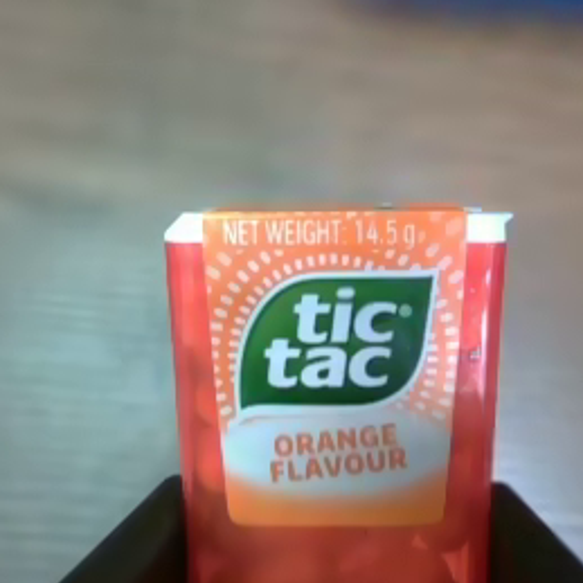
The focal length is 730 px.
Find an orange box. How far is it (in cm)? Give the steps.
Pixel: (334, 300)
Opposite edges: (181, 434), (491, 434)
Span in pixels = 491 - 181 = 310 px
Actual span ≈ 3.5 cm
Distance = focal length · actual span / span in pixels = 730 · 3.5 / 310 = 8.2 cm
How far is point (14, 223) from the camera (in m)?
0.21
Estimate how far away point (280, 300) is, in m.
0.08
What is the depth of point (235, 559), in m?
0.08
